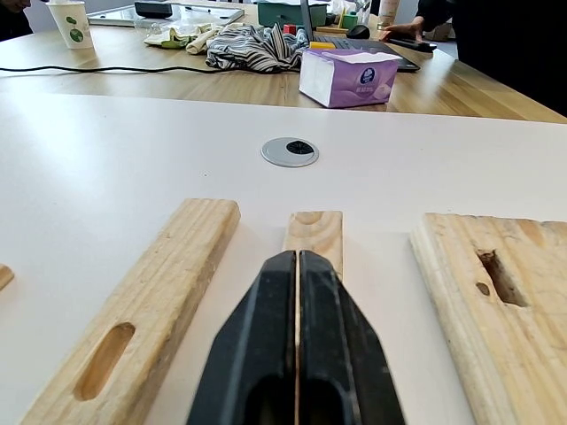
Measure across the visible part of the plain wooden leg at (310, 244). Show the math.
Physical size ≈ 3.1 cm
Edges: (283, 244), (342, 244)
Size in pixels = 342 - 283 = 59 px
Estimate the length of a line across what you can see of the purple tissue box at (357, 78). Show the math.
Physical size ≈ 15.3 cm
Edges: (300, 78), (393, 79)
Size in pixels = sqrt((393 - 300)^2 + (79 - 78)^2) = 93 px
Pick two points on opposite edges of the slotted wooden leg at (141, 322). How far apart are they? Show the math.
Physical size ≈ 4.1 cm
Edges: (107, 298), (177, 348)
Size in pixels = sqrt((177 - 107)^2 + (348 - 298)^2) = 86 px
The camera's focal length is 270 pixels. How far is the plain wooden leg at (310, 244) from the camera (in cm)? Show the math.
Depth = focal length * physical size / size in pixels = 270 * 3.1 / 59 = 14.2 cm
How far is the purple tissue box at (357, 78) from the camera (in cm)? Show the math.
Depth = focal length * physical size / size in pixels = 270 * 15.3 / 93 = 44.4 cm
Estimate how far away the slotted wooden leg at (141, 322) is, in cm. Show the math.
Depth = focal length * physical size / size in pixels = 270 * 4.1 / 86 = 12.9 cm
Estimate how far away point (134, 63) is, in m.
0.536
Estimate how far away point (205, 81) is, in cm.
48.5
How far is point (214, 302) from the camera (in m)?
0.151
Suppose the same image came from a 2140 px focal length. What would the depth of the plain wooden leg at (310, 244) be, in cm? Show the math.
Depth = focal length * physical size / size in pixels = 2140 * 3.1 / 59 = 112.4 cm
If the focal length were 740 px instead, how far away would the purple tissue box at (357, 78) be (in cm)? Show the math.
Depth = focal length * physical size / size in pixels = 740 * 15.3 / 93 = 121.7 cm
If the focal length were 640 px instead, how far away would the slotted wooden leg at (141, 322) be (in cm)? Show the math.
Depth = focal length * physical size / size in pixels = 640 * 4.1 / 86 = 30.5 cm
